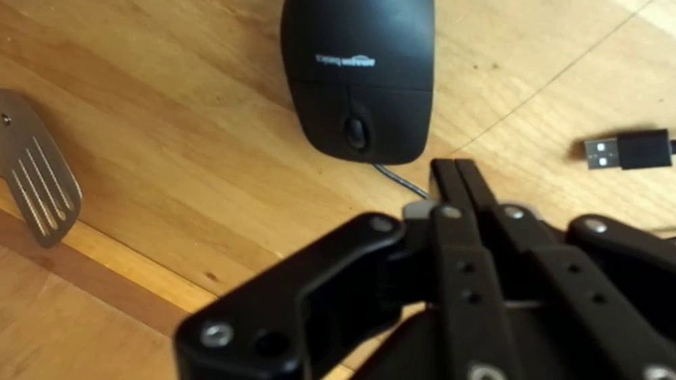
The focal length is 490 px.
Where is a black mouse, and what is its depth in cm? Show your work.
Position in the image: (358, 15)
Edges: (281, 26), (434, 31)
Apparent size = √((434 − 281)² + (31 − 26)²) = 153 px
Real size ≈ 5.5 cm
Distance = focal length × real size / apparent size = 490 × 5.5 / 153 = 17.6 cm
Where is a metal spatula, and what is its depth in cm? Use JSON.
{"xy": [34, 168], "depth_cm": 28.1}
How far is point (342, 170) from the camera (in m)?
0.246
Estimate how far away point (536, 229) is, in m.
0.120
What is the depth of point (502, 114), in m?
0.208
